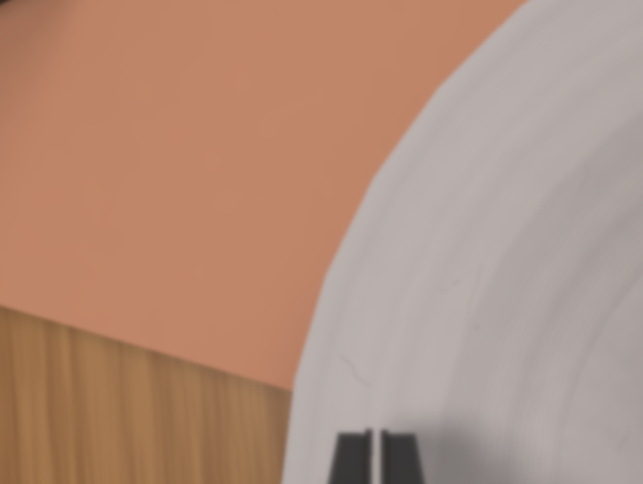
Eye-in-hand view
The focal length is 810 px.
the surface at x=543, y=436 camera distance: 0.14 metres
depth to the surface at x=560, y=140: 0.13 metres
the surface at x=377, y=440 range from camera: 0.14 metres
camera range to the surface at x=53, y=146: 0.18 metres
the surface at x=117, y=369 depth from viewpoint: 0.17 metres
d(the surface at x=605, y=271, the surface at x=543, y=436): 0.03 metres
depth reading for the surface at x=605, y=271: 0.14 metres
